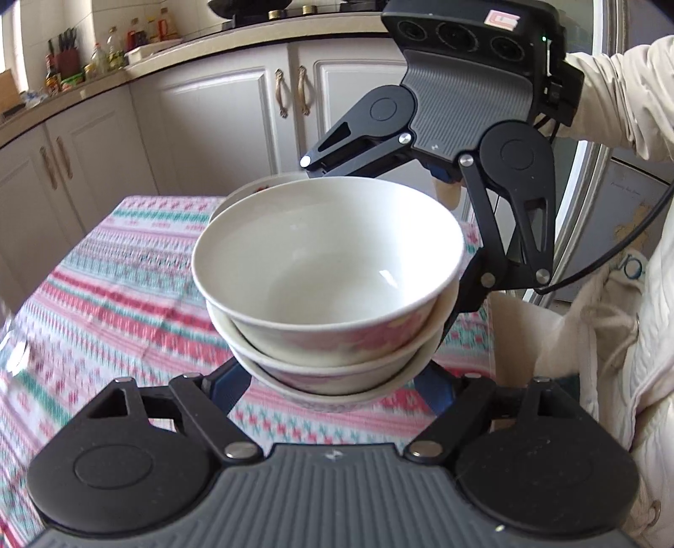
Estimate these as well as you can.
<question>Report the depth value at the spot at (343, 302). I need it in mm. Leave out the unit.</question>
<answer>155</answer>
<question>Of the spot at (234, 52) and the spot at (111, 412), which lies nearer to the camera?</question>
<answer>spot at (111, 412)</answer>
<question>The spot at (487, 282) is less than 200mm from camera, true? Yes or no?</question>
<answer>Yes.</answer>
